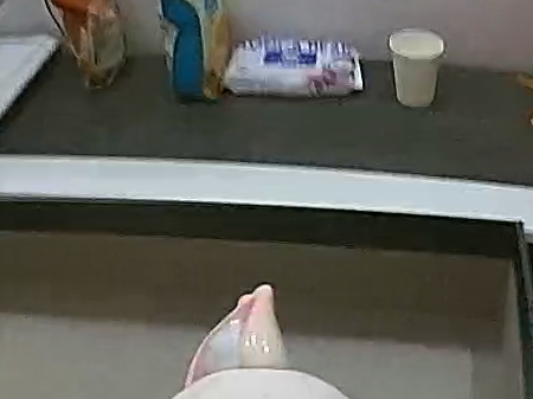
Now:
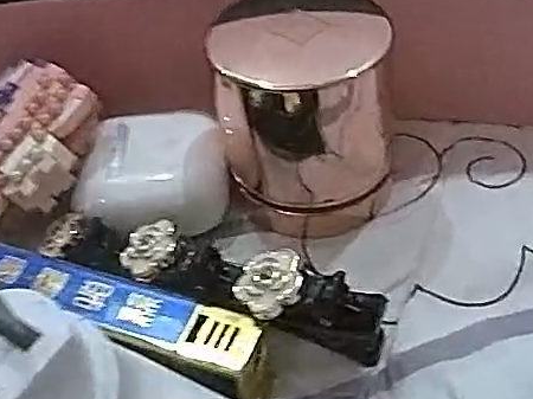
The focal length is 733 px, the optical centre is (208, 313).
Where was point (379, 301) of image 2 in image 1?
out of view
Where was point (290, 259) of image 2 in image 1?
out of view
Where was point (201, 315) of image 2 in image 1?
out of view
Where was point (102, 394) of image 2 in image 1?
out of view
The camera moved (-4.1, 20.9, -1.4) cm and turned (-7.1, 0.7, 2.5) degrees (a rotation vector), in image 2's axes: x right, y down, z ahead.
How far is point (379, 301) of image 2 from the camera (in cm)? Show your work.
Match in image 1: out of view, so can't triangulate
Depth by eye ≈ 15.4 cm
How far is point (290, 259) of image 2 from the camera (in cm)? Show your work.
Match in image 1: out of view, so can't triangulate
Depth by eye ≈ 15.7 cm
